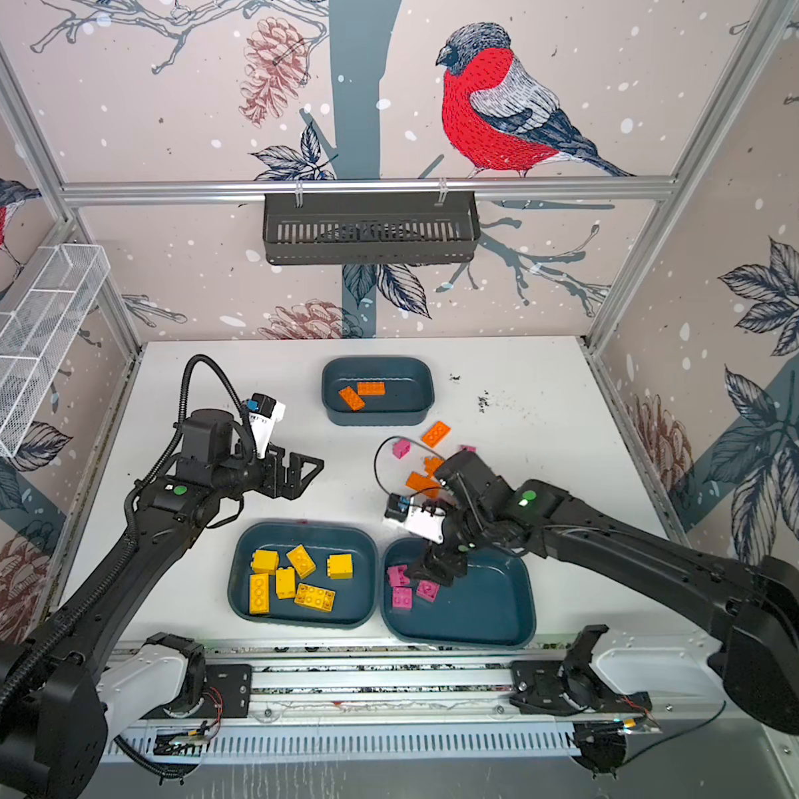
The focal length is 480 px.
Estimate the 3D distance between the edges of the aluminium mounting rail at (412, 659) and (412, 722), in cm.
8.3
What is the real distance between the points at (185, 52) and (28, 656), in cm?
89.0
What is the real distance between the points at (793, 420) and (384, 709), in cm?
74.2
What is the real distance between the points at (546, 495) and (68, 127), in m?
1.021
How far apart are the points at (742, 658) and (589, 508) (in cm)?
17.7
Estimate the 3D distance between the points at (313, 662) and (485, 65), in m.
1.042
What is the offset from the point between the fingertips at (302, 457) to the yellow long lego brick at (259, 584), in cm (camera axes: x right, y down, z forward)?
-8.0, 22.9, 4.6
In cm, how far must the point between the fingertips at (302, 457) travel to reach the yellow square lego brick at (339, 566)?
21.2
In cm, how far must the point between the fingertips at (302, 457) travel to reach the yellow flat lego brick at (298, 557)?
20.5
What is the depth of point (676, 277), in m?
0.998
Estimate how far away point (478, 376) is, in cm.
119.1
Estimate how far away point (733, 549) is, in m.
0.837
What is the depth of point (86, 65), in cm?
81.8
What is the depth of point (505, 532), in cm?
58.7
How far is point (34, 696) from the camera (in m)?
0.447
